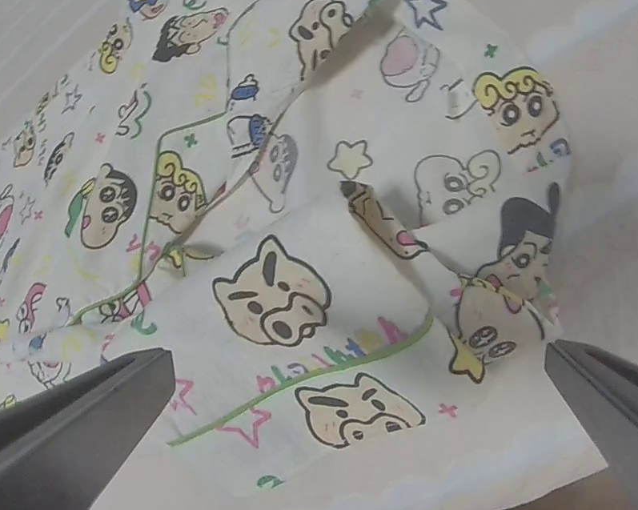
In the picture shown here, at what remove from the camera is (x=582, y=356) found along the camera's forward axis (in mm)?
82

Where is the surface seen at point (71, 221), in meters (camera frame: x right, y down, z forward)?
(-0.189, -0.018, 0.295)

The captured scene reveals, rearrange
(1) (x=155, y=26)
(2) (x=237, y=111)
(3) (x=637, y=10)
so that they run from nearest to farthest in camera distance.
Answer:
1. (3) (x=637, y=10)
2. (2) (x=237, y=111)
3. (1) (x=155, y=26)

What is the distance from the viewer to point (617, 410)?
0.065 metres

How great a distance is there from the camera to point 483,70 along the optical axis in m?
0.172

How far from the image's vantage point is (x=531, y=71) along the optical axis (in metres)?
0.159

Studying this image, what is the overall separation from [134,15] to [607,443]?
0.381m

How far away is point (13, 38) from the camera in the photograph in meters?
0.456

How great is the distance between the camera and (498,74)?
0.550 feet

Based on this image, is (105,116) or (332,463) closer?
(332,463)

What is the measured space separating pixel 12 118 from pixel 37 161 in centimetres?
11.4

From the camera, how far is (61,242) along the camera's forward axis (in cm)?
29.4

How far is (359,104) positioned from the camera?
0.203m

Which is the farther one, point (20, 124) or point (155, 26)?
point (20, 124)

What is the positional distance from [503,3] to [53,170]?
1.190ft

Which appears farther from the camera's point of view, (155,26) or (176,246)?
(155,26)

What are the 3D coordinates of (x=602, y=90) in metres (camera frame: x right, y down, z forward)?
(0.131, -0.069, 0.154)

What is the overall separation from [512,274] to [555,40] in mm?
120

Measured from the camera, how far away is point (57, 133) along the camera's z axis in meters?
0.328

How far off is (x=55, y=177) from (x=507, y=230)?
0.341m

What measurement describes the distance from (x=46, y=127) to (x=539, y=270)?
0.411 m

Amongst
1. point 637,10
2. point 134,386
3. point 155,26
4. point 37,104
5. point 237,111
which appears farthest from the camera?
point 37,104

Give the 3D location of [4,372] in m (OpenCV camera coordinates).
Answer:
(-0.255, 0.109, 0.300)
